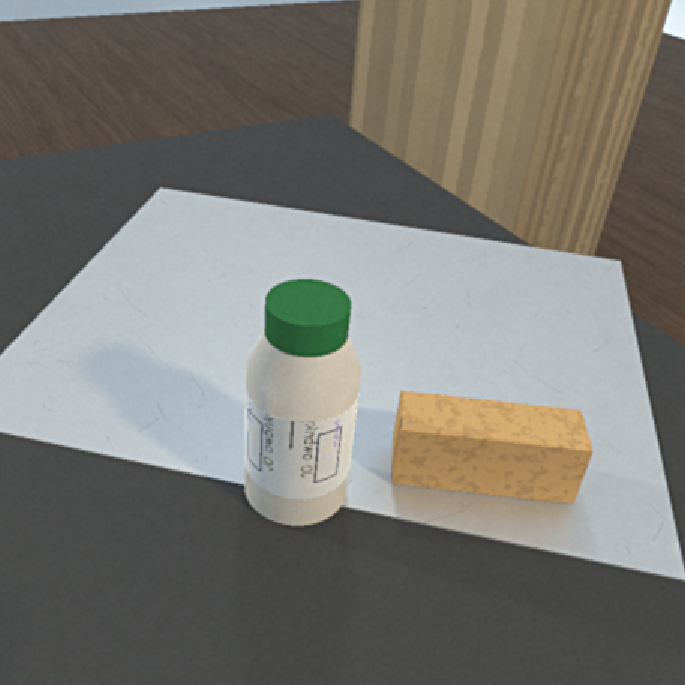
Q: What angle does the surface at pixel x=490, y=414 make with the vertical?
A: approximately 90 degrees
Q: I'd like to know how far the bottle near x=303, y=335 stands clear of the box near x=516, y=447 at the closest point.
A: approximately 1.9 cm
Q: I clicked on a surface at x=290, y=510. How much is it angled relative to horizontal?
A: approximately 90 degrees
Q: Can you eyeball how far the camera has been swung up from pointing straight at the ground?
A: approximately 54 degrees
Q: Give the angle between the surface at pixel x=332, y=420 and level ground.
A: approximately 89 degrees
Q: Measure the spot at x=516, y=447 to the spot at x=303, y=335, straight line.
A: approximately 10.6 cm
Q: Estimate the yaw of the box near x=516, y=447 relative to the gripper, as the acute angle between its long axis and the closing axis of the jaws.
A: approximately 6 degrees
